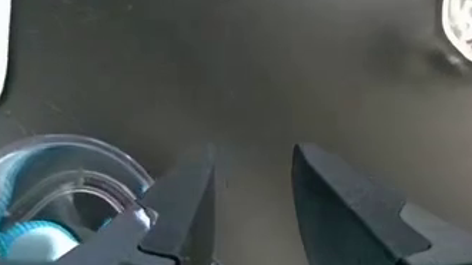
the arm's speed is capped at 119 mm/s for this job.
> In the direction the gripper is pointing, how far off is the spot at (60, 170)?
0.097 m
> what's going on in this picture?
two dark gripper fingers are open over a dark, mostly empty surface, with a few objects partly in view around the edges.
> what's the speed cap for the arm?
the arm's speed is capped at 119 mm/s.
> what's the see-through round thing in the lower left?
a clear round container
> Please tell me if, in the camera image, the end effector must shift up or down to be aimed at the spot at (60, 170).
down
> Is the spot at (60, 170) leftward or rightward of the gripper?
left
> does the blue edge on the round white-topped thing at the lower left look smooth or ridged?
it looks ridged, with fine lines along it.
